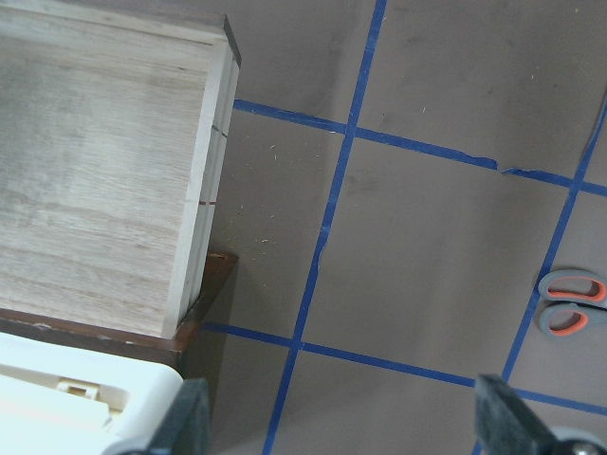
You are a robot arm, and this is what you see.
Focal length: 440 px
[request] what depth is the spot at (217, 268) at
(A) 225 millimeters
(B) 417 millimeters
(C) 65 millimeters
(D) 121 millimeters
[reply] B
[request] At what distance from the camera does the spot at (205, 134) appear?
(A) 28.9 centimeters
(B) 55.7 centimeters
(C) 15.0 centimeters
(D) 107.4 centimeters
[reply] A
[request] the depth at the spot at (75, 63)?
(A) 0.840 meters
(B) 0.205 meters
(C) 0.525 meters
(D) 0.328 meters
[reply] D
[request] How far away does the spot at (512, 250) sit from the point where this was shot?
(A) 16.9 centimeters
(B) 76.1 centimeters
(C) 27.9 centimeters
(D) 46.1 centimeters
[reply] D
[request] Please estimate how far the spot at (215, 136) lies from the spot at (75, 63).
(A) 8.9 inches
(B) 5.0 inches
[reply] B
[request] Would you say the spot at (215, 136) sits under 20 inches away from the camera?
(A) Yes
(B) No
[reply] A
